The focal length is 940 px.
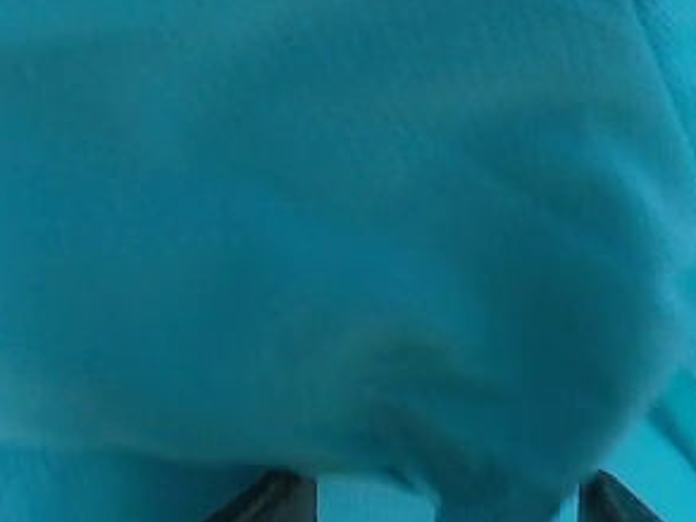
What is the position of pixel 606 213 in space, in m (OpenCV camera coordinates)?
(0.038, -0.007, 0.137)

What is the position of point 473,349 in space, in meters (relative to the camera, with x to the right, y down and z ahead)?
(0.019, 0.014, 0.143)

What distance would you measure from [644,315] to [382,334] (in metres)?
0.042

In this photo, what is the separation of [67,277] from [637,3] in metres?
0.081

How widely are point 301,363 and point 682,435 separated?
3.45 inches

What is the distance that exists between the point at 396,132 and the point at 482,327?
35mm

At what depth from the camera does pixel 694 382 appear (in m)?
0.170

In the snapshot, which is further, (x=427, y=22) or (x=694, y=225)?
(x=694, y=225)

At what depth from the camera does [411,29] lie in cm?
11.7

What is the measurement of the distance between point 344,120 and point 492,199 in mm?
26

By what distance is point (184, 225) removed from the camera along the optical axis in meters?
0.122

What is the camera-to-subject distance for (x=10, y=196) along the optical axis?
114mm

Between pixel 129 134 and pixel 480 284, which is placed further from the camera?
pixel 480 284

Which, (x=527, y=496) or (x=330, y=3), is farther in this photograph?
(x=527, y=496)

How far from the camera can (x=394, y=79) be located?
0.120 metres

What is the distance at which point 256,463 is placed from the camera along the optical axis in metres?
0.143

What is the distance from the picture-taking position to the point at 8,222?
0.378ft

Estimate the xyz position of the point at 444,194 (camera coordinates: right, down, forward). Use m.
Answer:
(0.014, -0.009, 0.131)

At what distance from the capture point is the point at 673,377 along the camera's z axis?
16.8 cm

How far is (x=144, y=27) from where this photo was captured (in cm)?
10.8
